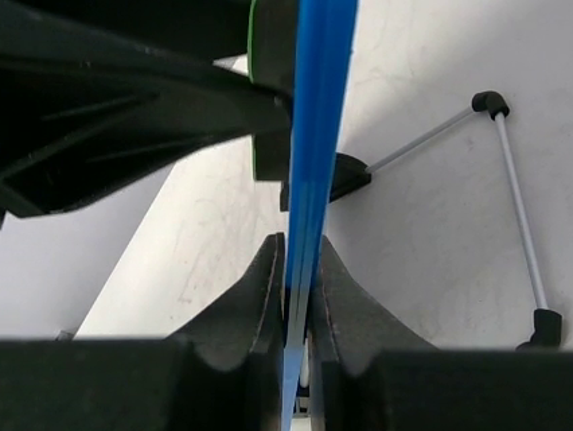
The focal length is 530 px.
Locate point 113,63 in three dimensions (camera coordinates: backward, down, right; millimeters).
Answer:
(-128, -37, -43)

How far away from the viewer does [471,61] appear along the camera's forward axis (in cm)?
33.3

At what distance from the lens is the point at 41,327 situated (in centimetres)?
79.9

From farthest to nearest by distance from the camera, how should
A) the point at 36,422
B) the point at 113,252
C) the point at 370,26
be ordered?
the point at 113,252 > the point at 370,26 > the point at 36,422

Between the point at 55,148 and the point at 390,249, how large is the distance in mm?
220

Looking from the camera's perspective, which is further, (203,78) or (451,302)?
(451,302)

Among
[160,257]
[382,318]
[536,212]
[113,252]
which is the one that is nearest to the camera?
[382,318]

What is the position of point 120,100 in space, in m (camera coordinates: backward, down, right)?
(-0.140, -0.031, -0.044)

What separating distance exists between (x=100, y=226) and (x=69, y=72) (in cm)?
68.8

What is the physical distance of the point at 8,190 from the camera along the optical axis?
0.14 m

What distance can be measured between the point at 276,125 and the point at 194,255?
41.5 centimetres

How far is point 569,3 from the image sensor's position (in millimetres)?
286

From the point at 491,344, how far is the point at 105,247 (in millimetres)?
659

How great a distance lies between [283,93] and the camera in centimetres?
14.7

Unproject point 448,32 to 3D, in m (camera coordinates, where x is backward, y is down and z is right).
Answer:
(-0.366, -0.131, 0.116)

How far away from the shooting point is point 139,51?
0.13 meters

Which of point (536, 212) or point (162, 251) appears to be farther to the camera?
point (162, 251)

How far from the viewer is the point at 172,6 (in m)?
0.16

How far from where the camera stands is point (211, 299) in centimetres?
48.2

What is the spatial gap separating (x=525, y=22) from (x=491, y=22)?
2.9 cm

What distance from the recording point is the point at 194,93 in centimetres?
14.1

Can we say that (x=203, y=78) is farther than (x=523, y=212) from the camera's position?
No

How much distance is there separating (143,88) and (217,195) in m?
0.44
